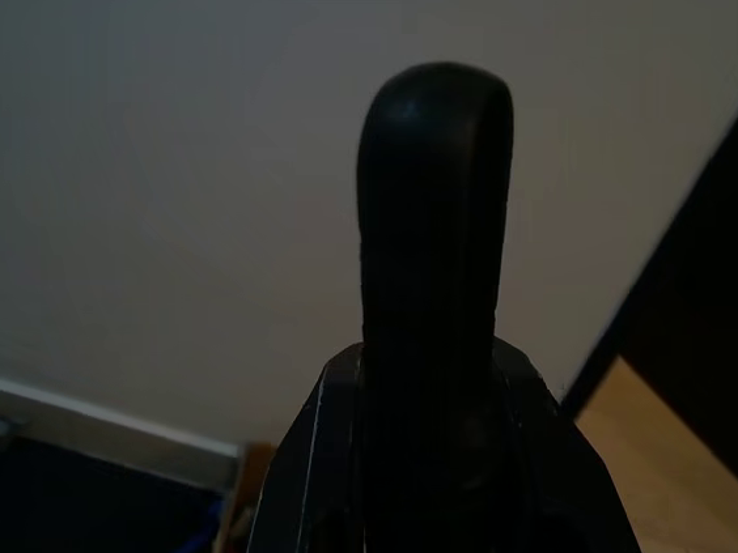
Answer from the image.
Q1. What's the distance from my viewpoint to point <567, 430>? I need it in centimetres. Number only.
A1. 7

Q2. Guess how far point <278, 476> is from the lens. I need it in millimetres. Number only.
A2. 67

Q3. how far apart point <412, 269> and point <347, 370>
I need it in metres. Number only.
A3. 0.03

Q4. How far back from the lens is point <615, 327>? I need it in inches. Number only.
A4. 22

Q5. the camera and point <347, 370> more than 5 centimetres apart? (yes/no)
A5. Yes

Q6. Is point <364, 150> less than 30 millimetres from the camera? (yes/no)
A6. No

